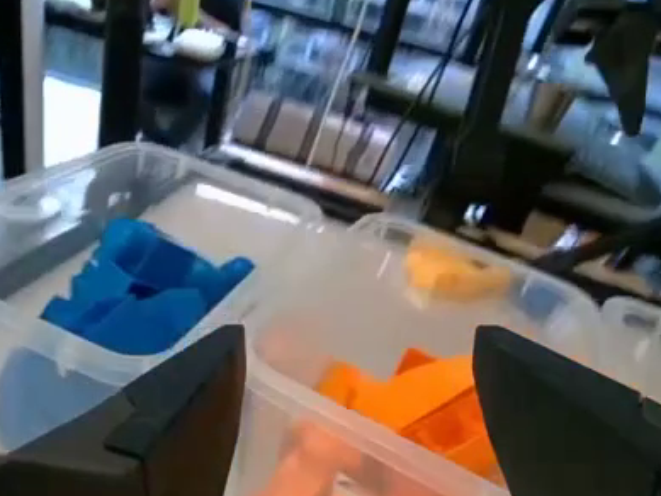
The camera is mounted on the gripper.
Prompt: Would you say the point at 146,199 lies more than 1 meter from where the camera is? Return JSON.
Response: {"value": false}

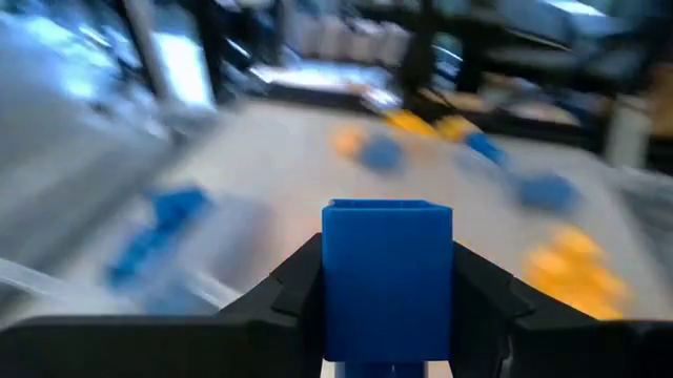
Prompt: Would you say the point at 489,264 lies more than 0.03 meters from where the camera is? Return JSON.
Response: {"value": true}

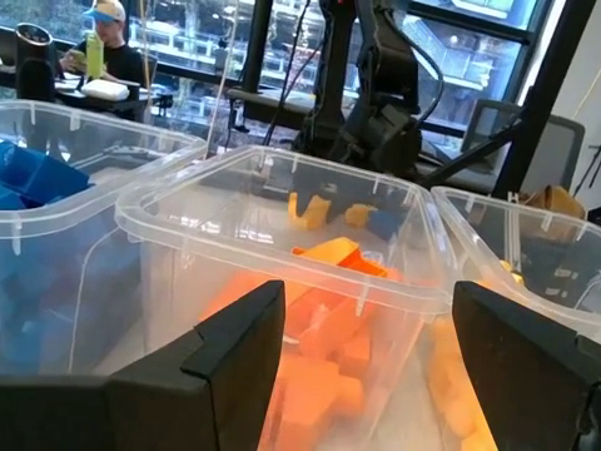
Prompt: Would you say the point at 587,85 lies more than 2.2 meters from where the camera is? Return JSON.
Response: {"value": true}

